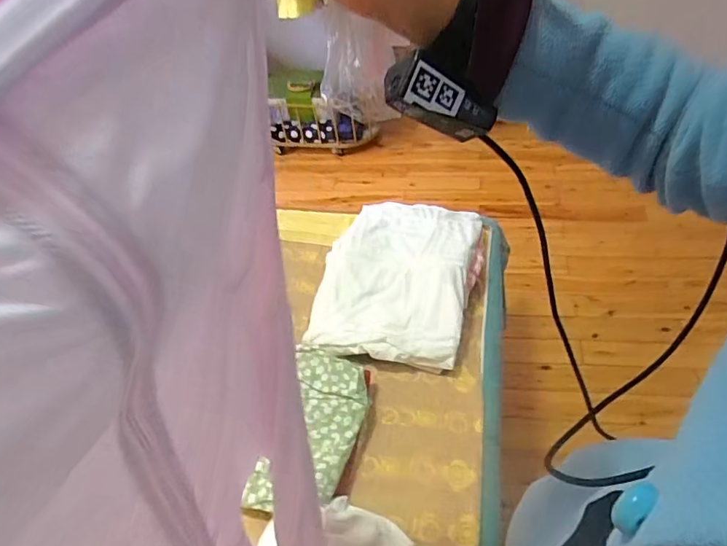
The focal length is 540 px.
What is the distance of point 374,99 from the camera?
2196mm

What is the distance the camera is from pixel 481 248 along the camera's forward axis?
3.674 ft

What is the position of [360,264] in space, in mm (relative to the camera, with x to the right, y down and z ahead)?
(-4, -17, 1104)

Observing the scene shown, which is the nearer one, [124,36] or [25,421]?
[25,421]

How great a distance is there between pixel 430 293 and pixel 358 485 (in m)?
0.375

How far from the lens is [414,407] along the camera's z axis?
92.9 centimetres

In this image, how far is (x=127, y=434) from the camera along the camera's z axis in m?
0.386

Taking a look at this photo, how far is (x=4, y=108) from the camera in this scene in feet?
0.705

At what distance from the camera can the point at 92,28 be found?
0.786 ft

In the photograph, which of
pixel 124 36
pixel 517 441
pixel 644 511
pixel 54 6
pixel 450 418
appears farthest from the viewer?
pixel 517 441

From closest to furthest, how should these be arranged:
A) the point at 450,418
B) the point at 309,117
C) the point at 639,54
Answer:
the point at 639,54 → the point at 450,418 → the point at 309,117

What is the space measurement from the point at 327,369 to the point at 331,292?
0.588 feet

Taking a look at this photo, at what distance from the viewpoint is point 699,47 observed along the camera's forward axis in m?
0.419

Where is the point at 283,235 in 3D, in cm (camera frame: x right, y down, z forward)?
(-18.2, -8.5, 126.3)

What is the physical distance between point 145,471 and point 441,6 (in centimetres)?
39.6

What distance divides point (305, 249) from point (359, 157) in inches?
48.31

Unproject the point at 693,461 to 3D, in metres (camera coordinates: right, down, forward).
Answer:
(0.121, 0.069, 0.186)

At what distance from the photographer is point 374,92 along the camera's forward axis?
216.7 cm

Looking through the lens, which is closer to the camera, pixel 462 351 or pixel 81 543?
pixel 81 543

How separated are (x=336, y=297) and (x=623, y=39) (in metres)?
0.790

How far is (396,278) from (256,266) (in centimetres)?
62.7

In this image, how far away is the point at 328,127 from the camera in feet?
7.672

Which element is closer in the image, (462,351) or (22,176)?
(22,176)
